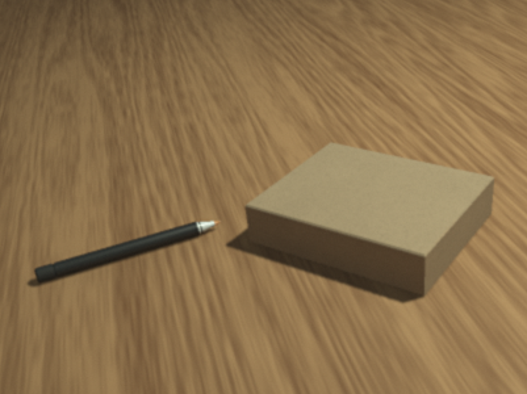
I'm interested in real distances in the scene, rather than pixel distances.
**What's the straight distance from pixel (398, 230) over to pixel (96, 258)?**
approx. 15.4 centimetres

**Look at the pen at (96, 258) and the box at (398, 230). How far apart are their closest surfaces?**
approx. 2.4 centimetres

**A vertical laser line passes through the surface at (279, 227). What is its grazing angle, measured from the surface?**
approx. 0 degrees

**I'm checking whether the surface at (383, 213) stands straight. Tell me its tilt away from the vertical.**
approx. 90 degrees

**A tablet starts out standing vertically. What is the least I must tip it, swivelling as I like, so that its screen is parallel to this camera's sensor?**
approx. 29 degrees

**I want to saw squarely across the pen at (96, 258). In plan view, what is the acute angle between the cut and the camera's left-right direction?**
approx. 72 degrees

